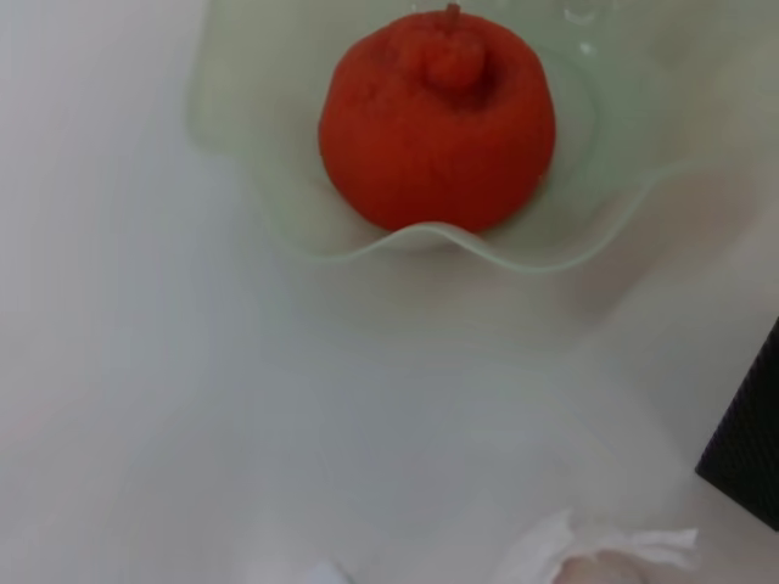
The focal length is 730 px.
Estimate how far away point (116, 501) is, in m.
0.245
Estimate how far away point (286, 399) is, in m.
0.255
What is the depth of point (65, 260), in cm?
30.2
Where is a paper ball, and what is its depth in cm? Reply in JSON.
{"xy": [597, 554], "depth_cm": 21.4}
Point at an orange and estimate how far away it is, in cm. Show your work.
Position in the image: (437, 118)
Edge pixels: (323, 115), (554, 121)
Size in the image = sqrt((554 - 323)^2 + (121 - 115)^2) = 231 px
Real size ≈ 8.1 cm
Depth = focal length * real size / size in the image = 730 * 8.1 / 231 = 25.6 cm
